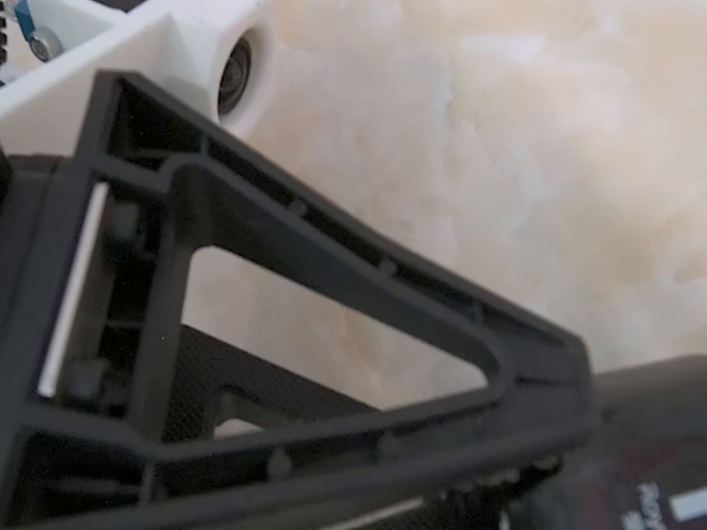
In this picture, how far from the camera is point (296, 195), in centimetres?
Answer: 10.6 centimetres
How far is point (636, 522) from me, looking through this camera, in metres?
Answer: 0.097 metres
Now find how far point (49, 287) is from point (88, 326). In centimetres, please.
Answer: 0.7 centimetres
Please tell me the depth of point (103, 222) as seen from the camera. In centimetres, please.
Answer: 9.1 centimetres
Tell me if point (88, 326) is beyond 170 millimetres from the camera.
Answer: no
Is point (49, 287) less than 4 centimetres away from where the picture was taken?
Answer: no
